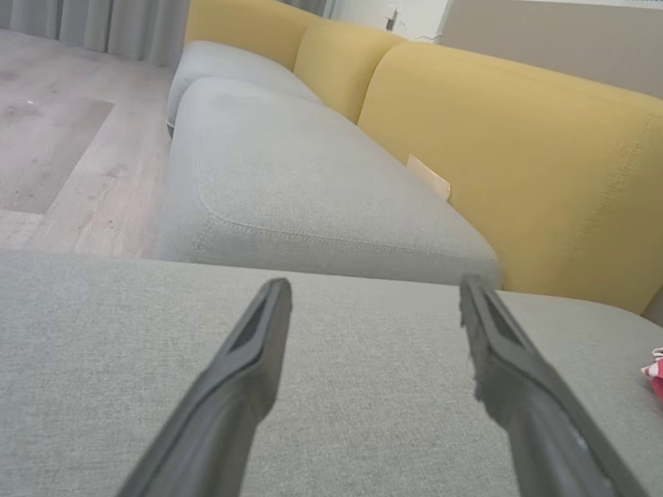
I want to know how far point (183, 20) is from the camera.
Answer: 324.0 cm.
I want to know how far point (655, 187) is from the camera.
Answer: 66.3 cm.
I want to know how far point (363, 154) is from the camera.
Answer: 102.1 cm.
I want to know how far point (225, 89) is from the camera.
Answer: 126.7 cm.
